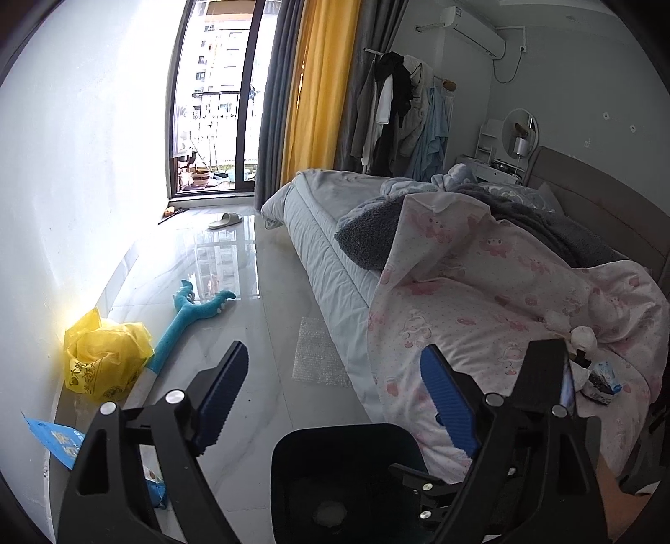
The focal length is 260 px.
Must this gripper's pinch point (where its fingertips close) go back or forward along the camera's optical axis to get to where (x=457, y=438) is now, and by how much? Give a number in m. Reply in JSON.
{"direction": "back", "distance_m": 0.059}

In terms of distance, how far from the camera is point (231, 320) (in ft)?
2.906

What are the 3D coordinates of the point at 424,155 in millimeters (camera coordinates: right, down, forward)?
(764, -1016, 1878)

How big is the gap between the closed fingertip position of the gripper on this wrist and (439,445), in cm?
27.4

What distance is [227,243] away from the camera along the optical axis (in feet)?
4.524

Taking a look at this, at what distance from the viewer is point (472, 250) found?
0.423 m

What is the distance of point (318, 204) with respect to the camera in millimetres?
811

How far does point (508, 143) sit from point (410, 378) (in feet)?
8.870

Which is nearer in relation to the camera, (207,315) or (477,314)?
(477,314)

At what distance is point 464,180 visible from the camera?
2.394 feet

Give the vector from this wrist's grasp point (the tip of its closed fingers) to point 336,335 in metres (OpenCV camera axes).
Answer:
(0.008, 0.099, 0.454)

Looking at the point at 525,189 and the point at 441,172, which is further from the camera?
the point at 441,172

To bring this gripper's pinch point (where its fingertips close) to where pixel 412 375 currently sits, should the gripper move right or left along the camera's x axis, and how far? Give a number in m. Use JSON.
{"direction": "right", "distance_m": 0.114}

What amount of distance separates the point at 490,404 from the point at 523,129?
284.6cm

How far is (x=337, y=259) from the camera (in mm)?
630

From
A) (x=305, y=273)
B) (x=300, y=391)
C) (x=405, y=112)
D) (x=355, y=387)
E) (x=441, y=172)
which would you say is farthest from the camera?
(x=441, y=172)

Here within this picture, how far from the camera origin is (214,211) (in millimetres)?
1774

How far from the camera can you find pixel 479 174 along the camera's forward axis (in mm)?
2048

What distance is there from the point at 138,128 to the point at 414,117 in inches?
78.08

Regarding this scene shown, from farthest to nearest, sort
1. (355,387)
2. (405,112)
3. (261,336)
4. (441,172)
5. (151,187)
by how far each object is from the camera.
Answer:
(441,172) → (405,112) → (151,187) → (261,336) → (355,387)

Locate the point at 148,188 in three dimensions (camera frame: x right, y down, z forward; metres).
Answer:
(-1.207, -0.583, 1.297)

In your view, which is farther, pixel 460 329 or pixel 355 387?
pixel 355 387

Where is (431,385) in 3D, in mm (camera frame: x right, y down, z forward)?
(43, 47, 100)

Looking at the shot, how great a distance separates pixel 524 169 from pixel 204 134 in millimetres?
3352

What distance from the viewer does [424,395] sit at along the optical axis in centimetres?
31.7

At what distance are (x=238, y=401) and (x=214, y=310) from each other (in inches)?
14.82

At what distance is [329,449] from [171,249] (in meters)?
1.362
